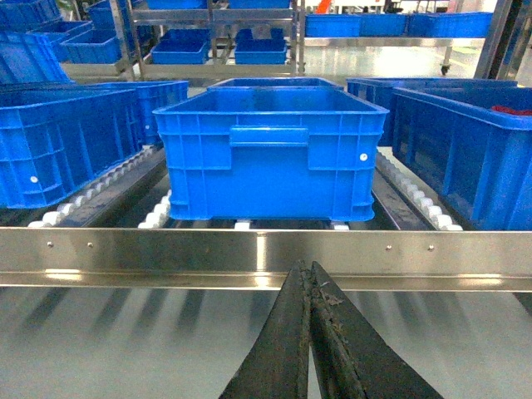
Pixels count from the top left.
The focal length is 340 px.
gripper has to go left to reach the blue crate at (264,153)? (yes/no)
Yes.

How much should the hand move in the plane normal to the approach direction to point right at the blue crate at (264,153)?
Left: 2.4 cm / down: 9.9 cm.

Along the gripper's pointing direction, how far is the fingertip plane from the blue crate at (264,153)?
Approx. 36.3 cm.

